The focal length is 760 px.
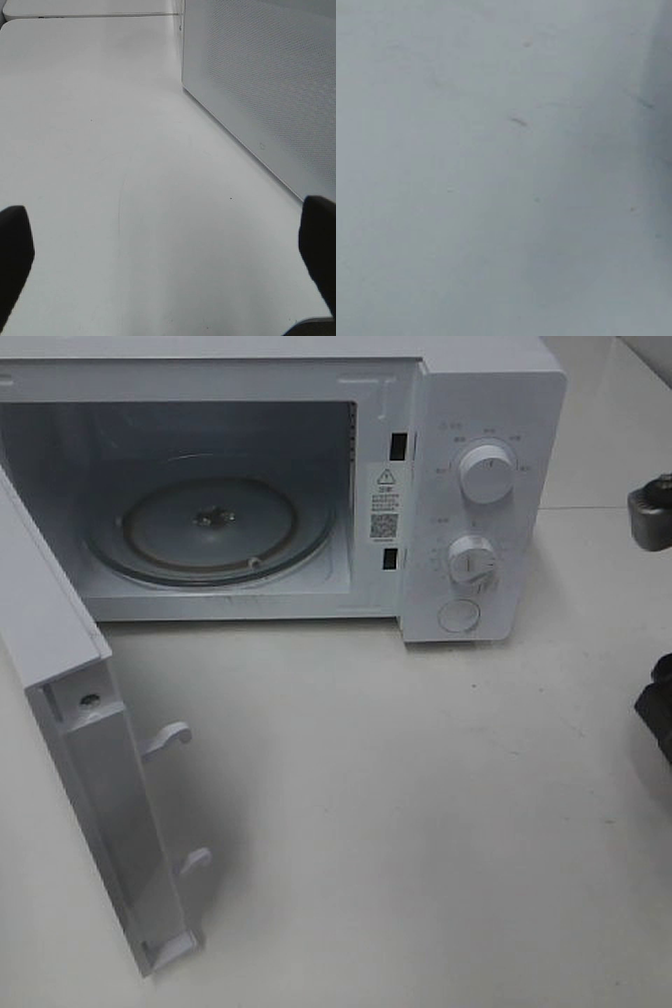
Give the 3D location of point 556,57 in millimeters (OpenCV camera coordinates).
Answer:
(18, -38, 261)

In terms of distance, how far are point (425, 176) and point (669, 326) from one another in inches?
4.01

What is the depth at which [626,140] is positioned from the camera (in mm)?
264

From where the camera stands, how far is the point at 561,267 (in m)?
0.267

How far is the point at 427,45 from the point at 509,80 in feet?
0.095

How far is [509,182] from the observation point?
26.4 cm

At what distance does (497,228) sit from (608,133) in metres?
0.051

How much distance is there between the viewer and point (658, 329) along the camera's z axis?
0.270m

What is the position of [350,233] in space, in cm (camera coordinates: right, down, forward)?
(-5.1, 2.2, 26.4)

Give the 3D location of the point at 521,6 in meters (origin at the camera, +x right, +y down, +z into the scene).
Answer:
(0.006, -0.054, 0.259)

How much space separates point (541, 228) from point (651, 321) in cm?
5.3

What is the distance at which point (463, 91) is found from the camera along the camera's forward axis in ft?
0.856

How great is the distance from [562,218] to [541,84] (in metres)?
0.047

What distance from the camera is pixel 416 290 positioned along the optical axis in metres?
0.266

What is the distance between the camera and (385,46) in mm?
259

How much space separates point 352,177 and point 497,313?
0.067 metres

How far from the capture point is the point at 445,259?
0.266m

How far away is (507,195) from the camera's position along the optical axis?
0.867 ft
